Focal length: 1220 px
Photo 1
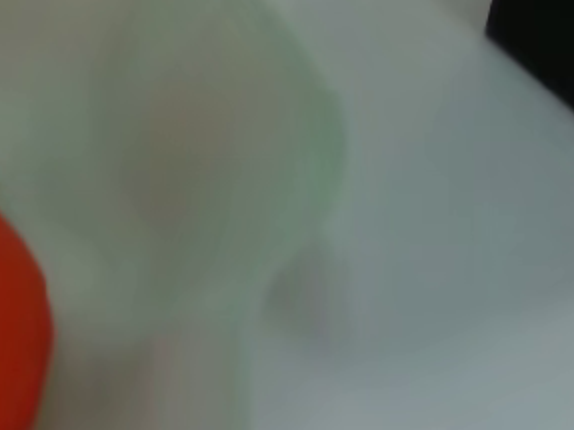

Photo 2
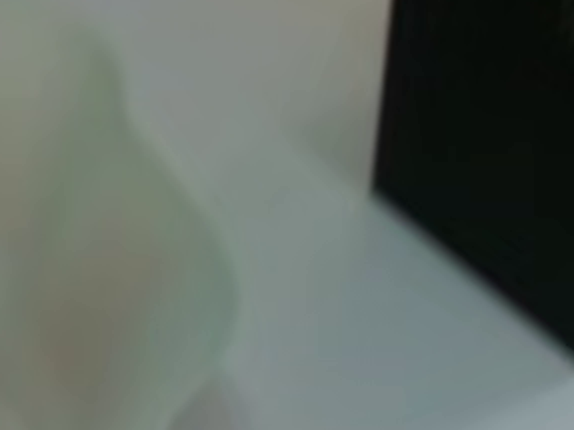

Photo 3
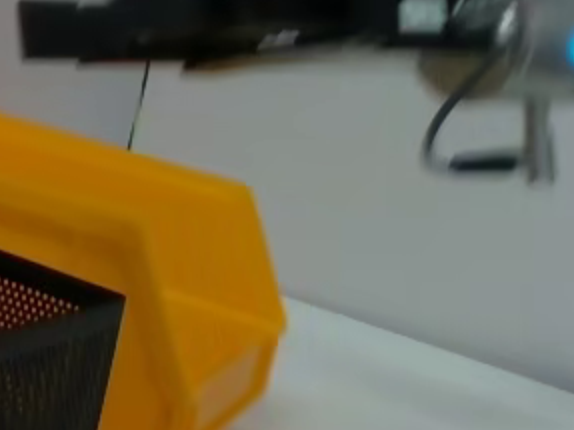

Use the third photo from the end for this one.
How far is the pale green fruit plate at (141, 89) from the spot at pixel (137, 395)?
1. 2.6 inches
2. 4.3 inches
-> 1
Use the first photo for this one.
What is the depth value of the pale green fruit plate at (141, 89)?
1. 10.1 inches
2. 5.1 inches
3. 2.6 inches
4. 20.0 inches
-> 1
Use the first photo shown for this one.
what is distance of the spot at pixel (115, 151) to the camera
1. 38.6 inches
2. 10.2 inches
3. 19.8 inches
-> 2
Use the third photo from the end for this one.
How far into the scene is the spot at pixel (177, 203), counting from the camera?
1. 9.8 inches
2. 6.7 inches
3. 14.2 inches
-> 1
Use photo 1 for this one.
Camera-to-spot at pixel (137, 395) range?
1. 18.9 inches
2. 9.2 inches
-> 2
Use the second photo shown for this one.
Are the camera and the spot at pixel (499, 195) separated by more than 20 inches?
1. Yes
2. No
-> 2
